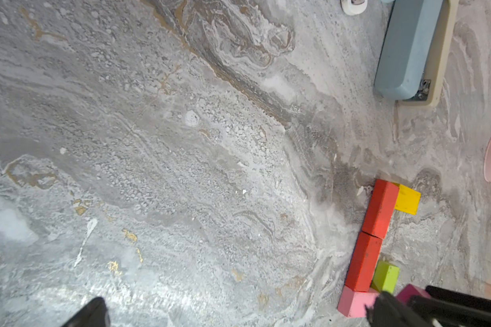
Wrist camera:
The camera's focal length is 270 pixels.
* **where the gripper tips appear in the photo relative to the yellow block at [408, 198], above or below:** Below.
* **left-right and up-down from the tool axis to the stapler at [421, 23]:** Right: 7 inches, then up: 3 inches.
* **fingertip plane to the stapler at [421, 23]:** 9 inches.
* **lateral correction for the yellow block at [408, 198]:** Right.
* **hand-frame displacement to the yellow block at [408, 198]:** Right: 8 inches, then down: 4 inches, then forward: 8 inches.
